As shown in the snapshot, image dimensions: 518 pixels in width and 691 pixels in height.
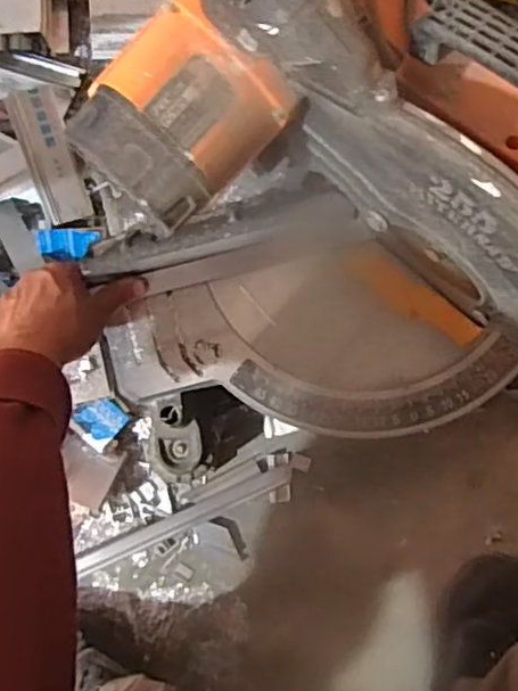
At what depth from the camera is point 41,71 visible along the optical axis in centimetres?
74.1

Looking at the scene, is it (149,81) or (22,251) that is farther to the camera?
(22,251)

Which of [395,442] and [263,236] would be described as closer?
[263,236]

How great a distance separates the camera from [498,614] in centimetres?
66.8

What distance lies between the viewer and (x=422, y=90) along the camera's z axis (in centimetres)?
39.8

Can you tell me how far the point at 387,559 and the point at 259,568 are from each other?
137 mm

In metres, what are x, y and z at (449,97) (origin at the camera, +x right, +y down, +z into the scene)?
(0.114, -0.149, 0.397)

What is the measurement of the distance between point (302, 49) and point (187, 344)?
31.0 centimetres

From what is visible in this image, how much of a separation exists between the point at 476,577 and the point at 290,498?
0.202 m

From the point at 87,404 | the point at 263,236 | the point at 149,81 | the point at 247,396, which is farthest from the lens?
the point at 87,404

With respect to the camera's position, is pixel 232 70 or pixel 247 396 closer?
pixel 232 70

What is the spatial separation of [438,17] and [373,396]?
1.081 ft

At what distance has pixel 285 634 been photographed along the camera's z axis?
2.403ft

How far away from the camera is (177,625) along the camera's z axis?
28.45 inches

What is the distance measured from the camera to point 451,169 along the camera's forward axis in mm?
355

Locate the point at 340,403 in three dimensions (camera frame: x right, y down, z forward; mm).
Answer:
(73, 51, 598)

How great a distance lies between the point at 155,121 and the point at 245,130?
2.21 inches

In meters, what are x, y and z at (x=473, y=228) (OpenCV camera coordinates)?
(0.124, -0.068, 0.385)

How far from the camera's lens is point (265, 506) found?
72.7 cm

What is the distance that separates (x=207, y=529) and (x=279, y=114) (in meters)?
0.466

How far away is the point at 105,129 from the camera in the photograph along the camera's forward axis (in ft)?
1.291

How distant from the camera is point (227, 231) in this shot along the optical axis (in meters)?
0.539

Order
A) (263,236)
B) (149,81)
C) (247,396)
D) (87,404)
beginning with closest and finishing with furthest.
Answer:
1. (149,81)
2. (263,236)
3. (247,396)
4. (87,404)
